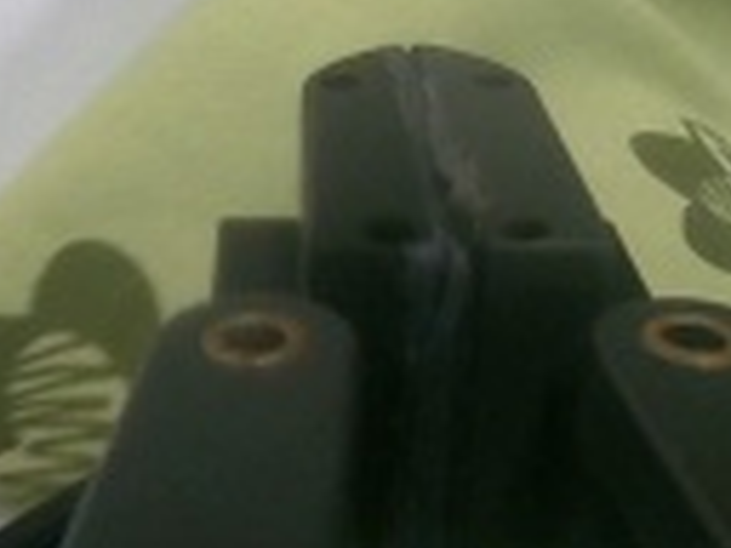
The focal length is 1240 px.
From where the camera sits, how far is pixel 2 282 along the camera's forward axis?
0.114m

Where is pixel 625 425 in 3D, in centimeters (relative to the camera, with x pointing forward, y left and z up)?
(7.4, -1.5, -0.9)

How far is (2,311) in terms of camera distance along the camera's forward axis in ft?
0.374

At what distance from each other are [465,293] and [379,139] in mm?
18

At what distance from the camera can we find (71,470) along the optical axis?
0.380ft

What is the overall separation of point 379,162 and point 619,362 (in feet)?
0.087

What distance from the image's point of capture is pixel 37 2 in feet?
0.541

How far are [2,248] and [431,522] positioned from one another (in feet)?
0.163

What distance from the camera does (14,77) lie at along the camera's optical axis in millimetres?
160

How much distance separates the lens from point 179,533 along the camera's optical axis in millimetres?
63

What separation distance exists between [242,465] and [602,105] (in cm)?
8.4

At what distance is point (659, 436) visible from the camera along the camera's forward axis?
2.78 inches

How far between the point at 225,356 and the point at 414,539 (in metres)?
0.023

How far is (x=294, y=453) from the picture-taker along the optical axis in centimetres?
6.9

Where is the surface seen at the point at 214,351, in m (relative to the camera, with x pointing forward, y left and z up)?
(0.079, 0.010, -0.005)

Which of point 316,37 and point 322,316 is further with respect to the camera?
point 316,37

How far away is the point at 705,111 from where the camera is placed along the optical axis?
14.8cm

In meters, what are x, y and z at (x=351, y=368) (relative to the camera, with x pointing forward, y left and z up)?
(0.077, 0.001, -0.006)
